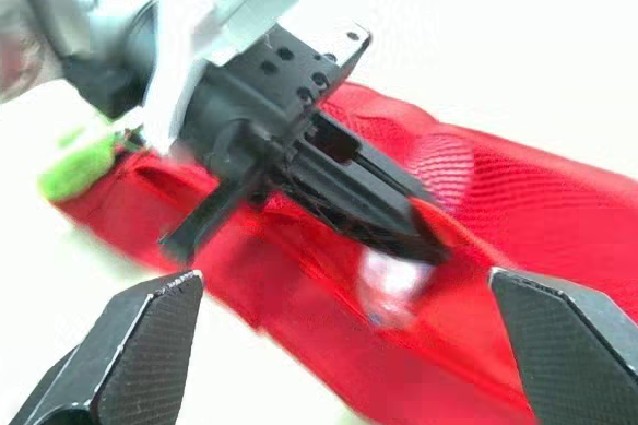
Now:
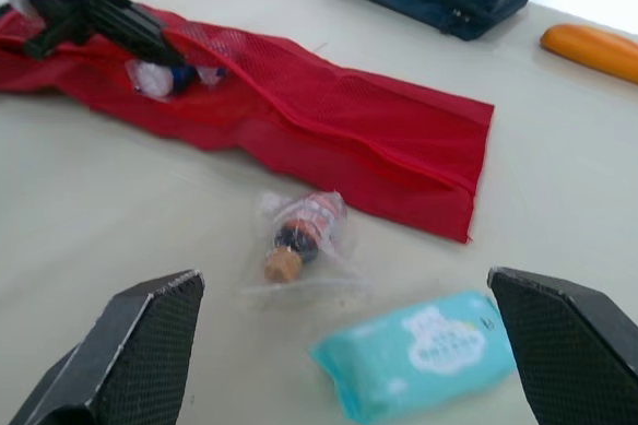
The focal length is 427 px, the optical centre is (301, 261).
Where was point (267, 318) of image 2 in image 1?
out of view
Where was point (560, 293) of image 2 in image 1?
on the gripper
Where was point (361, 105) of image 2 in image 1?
out of view
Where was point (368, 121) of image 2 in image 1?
out of view
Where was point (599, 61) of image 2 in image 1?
out of view
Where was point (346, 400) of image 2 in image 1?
out of view
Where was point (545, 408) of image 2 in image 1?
on the gripper
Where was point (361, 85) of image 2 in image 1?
out of view
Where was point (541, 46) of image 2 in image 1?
out of view
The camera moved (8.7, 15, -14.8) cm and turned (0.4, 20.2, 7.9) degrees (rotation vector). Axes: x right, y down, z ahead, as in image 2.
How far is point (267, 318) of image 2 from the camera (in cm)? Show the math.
In image 1: out of view, so can't triangulate
Depth ≈ 22.7 cm
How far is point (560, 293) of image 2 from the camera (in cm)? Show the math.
In image 1: it moves with the camera, so can't triangulate
Depth ≈ 7.5 cm
